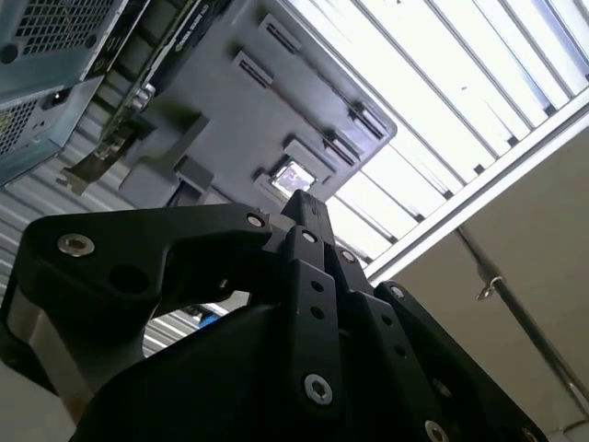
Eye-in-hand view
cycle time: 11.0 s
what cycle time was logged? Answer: The logged cycle time was 11.0 s.
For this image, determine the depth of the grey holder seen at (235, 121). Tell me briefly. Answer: Approximately 34.4cm.
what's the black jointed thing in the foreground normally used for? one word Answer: Gripping
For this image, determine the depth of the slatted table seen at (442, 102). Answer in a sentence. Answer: The depth is 34.2cm.
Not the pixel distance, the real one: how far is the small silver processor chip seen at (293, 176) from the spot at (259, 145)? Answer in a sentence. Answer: I get 4.5cm.
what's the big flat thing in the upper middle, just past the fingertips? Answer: It's a grey plastic holder with slots and recesses in it.
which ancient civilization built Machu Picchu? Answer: The Inca built Machu Picchu.
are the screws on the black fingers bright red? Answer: No, the screws are silver metal.
